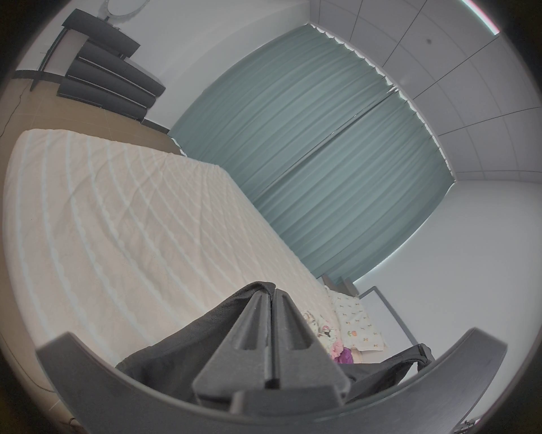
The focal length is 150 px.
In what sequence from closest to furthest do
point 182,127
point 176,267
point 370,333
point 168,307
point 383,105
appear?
1. point 168,307
2. point 176,267
3. point 370,333
4. point 383,105
5. point 182,127

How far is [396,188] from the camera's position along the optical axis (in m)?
1.434

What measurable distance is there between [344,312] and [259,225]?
1.051 m

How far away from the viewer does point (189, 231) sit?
0.470 meters

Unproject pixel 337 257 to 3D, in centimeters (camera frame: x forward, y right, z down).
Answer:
(169.8, 83.6, 50.1)

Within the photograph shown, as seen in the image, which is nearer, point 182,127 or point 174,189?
point 174,189

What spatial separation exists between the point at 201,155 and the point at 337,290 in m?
2.482

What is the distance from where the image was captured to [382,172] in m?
1.438

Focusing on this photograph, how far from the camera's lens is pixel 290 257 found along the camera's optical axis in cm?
122.1

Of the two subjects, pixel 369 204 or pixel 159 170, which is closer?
pixel 159 170

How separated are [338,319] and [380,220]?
1.242 meters

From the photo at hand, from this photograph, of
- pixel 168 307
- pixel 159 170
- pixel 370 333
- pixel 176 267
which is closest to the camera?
pixel 168 307

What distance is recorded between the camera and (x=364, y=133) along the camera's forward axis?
139.6 cm

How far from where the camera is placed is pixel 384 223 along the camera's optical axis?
1.531 metres

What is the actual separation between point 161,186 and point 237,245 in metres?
0.413

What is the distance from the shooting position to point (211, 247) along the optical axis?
51.3cm

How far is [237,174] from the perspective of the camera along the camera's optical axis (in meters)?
1.708

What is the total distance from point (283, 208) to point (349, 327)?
1.332 m

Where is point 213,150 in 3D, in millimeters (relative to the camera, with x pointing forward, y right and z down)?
(1704, -731, -854)

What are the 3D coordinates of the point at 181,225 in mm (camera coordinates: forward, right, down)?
(449, -302, 29)

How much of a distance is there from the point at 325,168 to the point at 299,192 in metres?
0.396

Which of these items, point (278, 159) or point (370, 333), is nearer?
point (370, 333)

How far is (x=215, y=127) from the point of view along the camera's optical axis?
1.647 metres
